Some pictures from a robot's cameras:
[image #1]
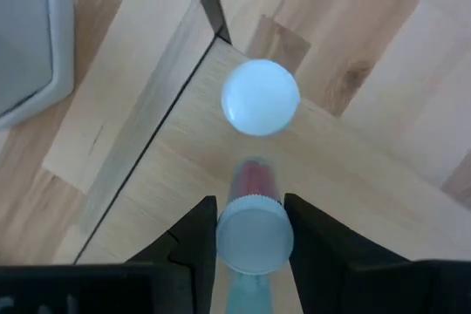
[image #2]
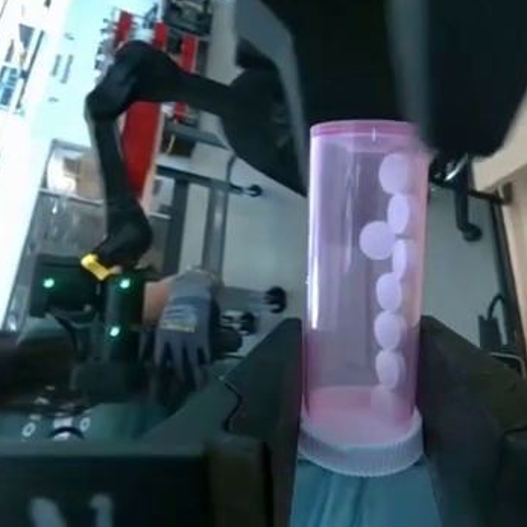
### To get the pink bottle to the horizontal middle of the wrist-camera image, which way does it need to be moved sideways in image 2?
left

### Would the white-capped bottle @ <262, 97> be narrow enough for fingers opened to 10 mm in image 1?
No.

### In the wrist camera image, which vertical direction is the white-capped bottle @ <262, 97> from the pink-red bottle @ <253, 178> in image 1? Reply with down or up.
up

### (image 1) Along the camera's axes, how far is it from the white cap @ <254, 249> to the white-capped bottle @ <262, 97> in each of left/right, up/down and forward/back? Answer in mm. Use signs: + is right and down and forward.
(4, -49, 9)

